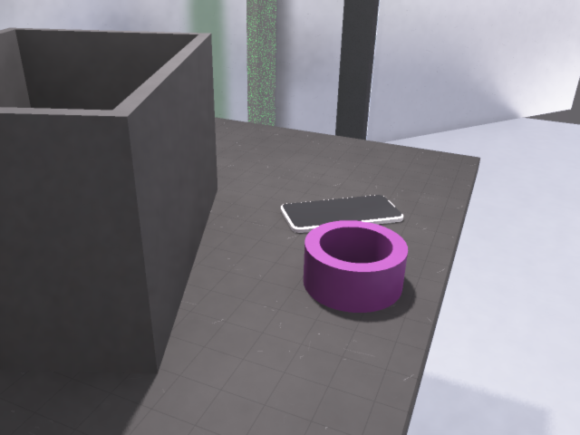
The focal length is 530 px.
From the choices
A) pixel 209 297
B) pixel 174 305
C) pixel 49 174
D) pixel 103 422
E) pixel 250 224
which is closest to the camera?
pixel 49 174

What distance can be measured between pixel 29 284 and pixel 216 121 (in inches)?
28.51

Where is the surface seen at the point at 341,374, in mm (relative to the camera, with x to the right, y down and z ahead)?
(43, 133, 444)

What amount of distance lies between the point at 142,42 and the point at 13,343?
40.9 cm

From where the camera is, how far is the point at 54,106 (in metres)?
0.710

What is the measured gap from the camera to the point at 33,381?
428 mm

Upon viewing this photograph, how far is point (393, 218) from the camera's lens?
692 mm

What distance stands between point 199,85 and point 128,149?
10.84 inches

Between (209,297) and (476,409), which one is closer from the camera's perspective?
(209,297)

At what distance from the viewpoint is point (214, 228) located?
669 millimetres

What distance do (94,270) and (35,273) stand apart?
0.147ft

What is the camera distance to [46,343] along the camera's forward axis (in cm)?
42.6

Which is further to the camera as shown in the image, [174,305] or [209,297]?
[209,297]

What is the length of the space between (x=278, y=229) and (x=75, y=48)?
349mm

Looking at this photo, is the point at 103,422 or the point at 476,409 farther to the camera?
the point at 476,409

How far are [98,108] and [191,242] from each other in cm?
26.6

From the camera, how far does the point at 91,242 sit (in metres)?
0.383

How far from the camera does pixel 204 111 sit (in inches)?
25.21

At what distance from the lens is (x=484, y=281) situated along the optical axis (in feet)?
7.355

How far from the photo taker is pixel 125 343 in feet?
1.394

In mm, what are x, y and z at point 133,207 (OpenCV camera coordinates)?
(-110, -7, 369)

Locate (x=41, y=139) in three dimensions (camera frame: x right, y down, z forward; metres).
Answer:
(-0.164, -0.052, 0.347)

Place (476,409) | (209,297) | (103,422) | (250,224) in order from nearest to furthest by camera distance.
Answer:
(103,422), (209,297), (250,224), (476,409)
